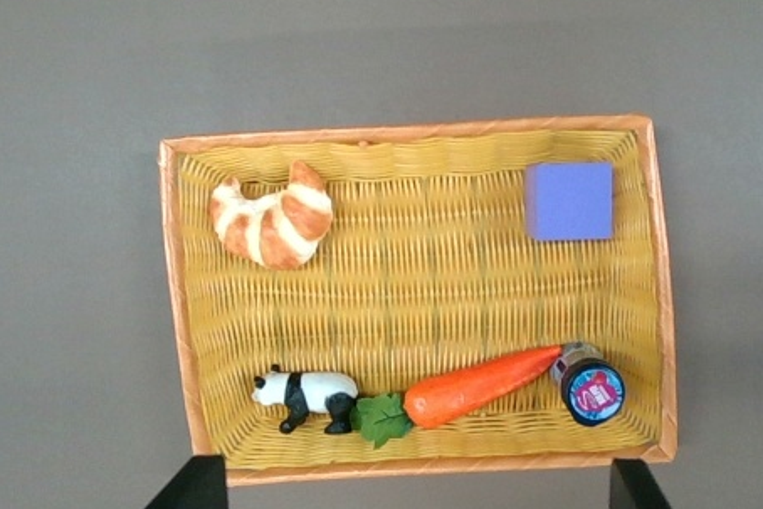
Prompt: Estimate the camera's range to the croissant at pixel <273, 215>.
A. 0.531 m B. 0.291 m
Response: A.

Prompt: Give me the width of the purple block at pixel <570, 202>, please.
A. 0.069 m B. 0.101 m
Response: A.

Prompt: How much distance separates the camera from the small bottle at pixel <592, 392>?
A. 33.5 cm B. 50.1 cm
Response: B.

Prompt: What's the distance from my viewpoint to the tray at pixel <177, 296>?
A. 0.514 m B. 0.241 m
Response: A.

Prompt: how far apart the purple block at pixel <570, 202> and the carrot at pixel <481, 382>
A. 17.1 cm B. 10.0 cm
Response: A.

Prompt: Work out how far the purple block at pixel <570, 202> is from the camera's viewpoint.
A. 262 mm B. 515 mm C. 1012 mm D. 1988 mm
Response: B.

